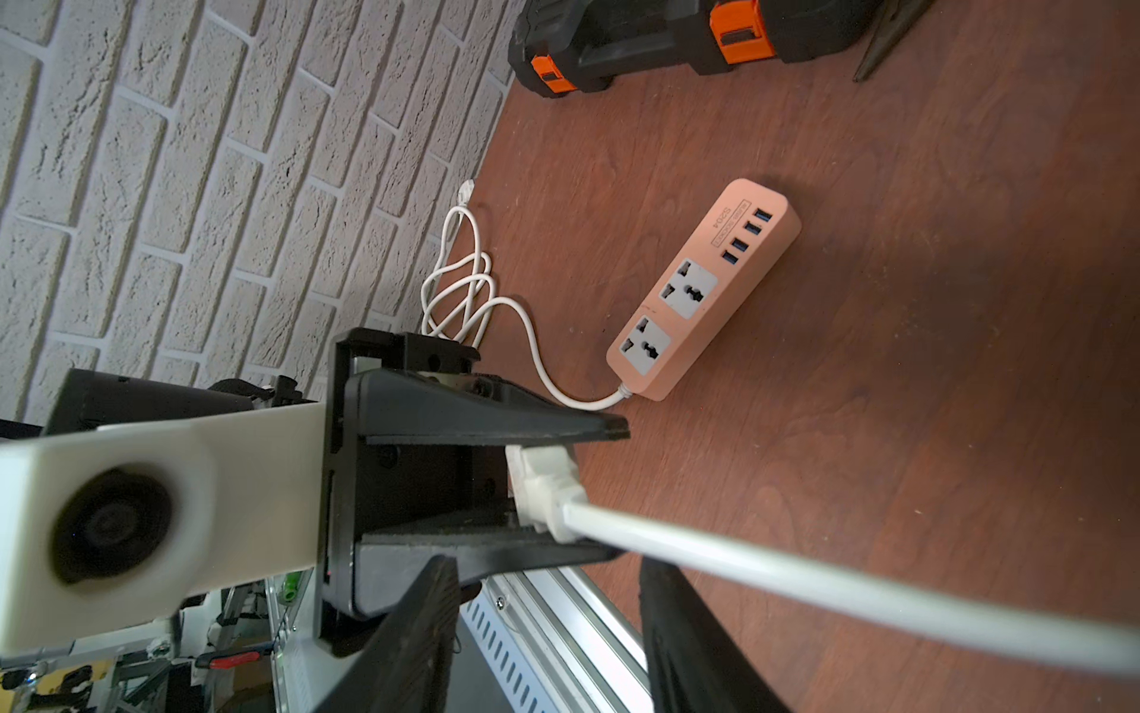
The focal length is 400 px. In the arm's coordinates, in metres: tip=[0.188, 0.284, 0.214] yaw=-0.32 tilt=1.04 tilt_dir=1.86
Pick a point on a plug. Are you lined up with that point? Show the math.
Plug: pixel (750, 226)
Going straight down, the gripper lands at: (572, 575)
Offset right in the picture ≈ 0.007 m
Offset up in the picture ≈ 0.178 m
Picture right, in the arm's axes = (cos(yaw), sin(yaw)) = (cos(-0.32), sin(-0.32)) = (0.949, -0.315)
Picture up, in the arm's axes = (-sin(yaw), cos(yaw)) = (0.315, 0.949)
Move = offset right × picture right + offset up × picture up = 0.007 × (0.949, -0.315) + 0.178 × (0.315, 0.949) = (0.063, 0.167) m
New position = tip + move = (0.188, 0.284) + (0.063, 0.167) = (0.251, 0.451) m
Distance to move = √(0.063² + 0.167²) = 0.178 m
Lined up (within 0.02 m)? 0.178 ≥ 0.02, so no
